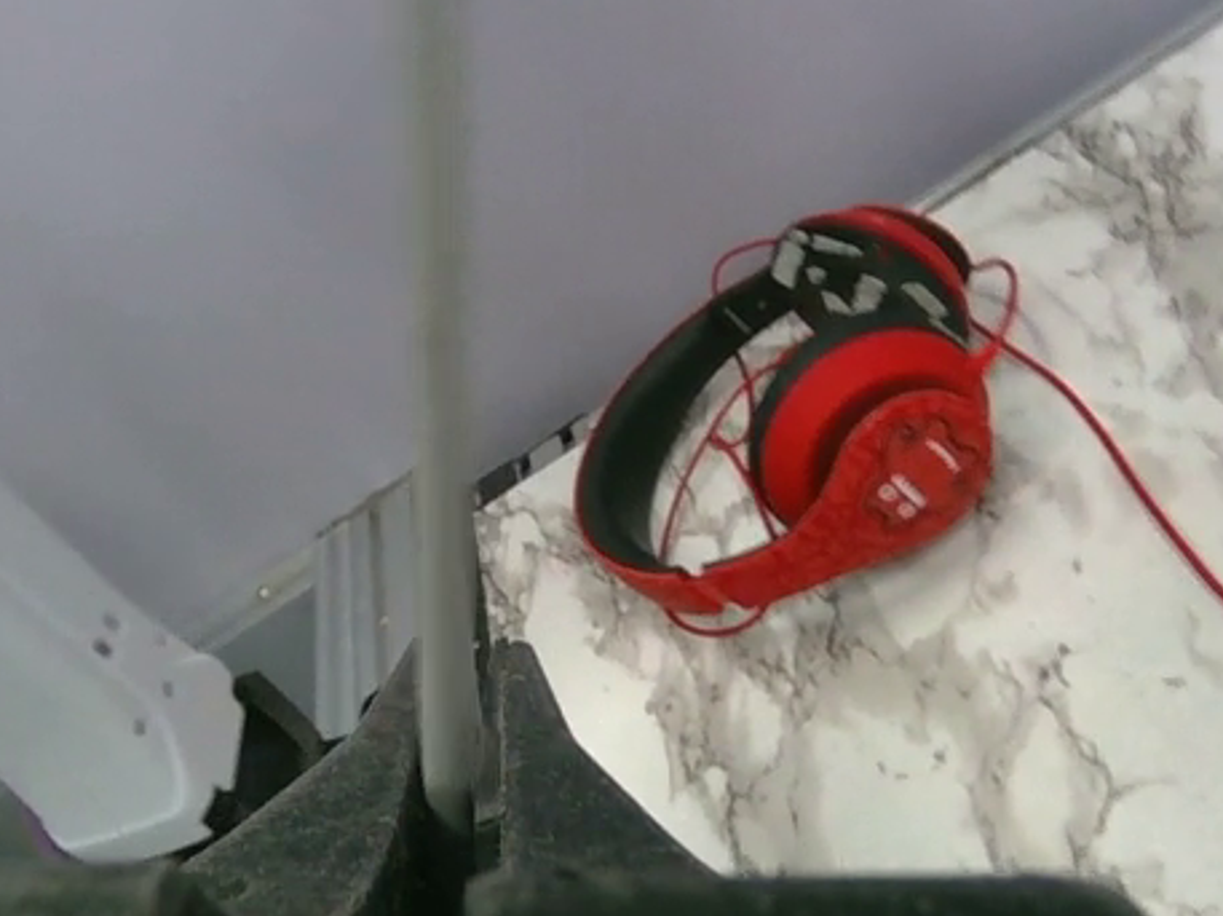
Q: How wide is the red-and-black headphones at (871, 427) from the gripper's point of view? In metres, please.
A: Best guess: 0.171 metres.
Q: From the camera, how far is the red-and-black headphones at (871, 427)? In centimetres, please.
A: Roughly 39.1 centimetres.
